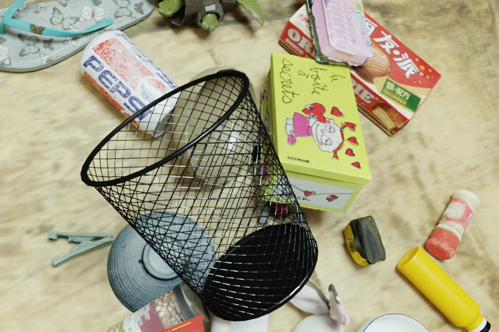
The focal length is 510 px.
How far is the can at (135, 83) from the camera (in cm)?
67.9
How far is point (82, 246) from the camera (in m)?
0.613
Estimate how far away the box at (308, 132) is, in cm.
68.6
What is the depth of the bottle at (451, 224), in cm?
75.4
